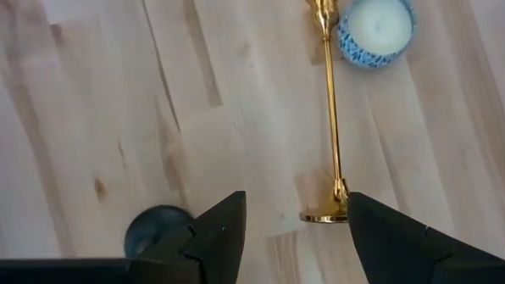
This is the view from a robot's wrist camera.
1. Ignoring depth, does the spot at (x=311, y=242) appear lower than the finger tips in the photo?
yes
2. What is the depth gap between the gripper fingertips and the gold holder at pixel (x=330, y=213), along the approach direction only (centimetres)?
roughly 11.5 cm
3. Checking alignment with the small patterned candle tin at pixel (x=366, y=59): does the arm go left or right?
right
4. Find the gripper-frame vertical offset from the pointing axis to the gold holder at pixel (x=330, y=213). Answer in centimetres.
down 7.6 cm
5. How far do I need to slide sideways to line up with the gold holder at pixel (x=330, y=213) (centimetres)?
right 4.0 cm
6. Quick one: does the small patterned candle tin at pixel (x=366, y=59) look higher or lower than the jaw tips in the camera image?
higher
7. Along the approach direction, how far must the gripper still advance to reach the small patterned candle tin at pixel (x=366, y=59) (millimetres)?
roughly 146 mm
